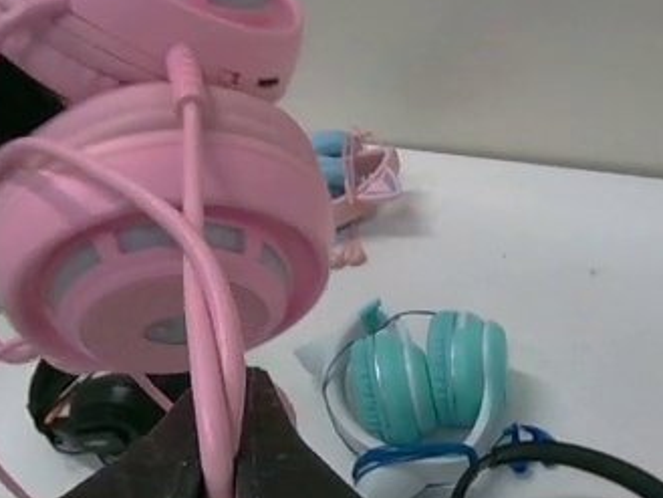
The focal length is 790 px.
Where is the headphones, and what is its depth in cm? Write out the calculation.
Position in the image: (393, 392)
Edges: (334, 428), (507, 349)
Size in pixels = √((507 − 334)² + (428 − 349)²) = 190 px
True size ≈ 13.4 cm
Distance from the camera = focal length × true size / size in pixels = 790 × 13.4 / 190 = 55.7 cm
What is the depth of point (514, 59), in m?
0.763
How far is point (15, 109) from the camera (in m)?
0.364
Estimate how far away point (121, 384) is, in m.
0.634
